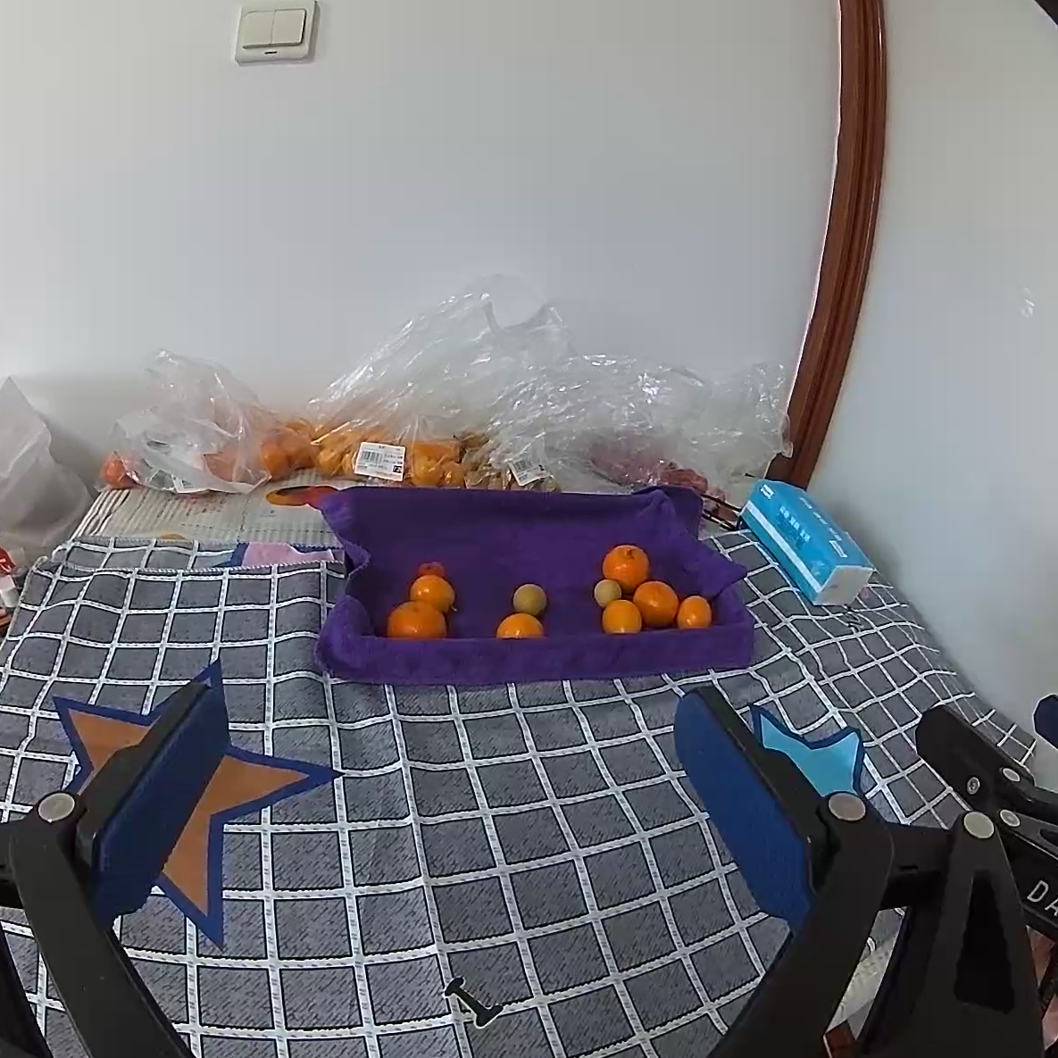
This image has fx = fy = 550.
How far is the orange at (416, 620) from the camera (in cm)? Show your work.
Actual span ≈ 4.0 cm
Edges: (387, 620), (445, 620)
Span in the image = 445 - 387 = 58 px
Distance from the camera = focal length * actual span / span in the image = 550 * 4.0 / 58 = 37.9 cm
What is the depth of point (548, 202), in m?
0.55
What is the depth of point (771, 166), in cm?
53.5
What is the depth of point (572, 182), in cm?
54.1
